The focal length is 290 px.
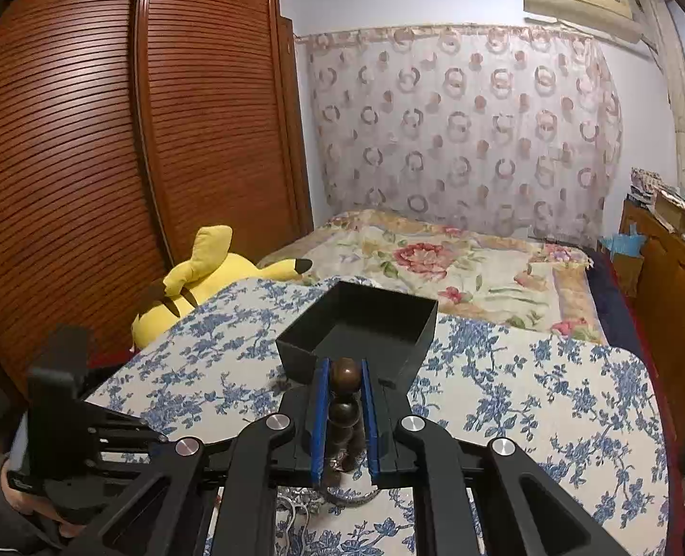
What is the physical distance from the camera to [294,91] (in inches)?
74.39

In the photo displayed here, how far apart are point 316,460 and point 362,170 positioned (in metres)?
2.318

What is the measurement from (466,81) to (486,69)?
183 mm

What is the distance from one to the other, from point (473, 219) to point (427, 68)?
3.815ft

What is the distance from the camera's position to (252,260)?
4.069 ft

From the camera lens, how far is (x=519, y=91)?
1395 millimetres

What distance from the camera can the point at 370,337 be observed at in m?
0.357

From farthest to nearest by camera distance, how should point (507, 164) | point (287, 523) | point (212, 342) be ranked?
1. point (507, 164)
2. point (212, 342)
3. point (287, 523)

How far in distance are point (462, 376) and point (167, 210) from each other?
0.938 meters

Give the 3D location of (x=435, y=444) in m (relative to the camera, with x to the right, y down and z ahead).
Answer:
(0.025, 0.044, 0.067)

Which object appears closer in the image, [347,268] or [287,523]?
[287,523]

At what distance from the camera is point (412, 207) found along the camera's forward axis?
7.078 feet

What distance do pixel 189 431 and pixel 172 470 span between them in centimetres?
25.4

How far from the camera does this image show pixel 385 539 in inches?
5.88

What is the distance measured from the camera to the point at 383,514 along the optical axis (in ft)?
0.554

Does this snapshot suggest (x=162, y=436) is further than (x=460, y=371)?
No

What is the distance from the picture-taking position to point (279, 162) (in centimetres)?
130.3

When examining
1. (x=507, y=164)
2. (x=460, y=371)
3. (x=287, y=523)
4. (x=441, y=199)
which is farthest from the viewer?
(x=441, y=199)

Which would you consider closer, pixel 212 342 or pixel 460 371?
pixel 460 371

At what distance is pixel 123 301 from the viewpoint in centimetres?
74.5

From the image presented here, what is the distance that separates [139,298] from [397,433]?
1.000 m

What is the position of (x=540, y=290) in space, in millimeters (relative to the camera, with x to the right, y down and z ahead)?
(705, 35, 881)

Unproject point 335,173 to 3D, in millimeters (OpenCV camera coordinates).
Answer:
(-61, -856, 2315)
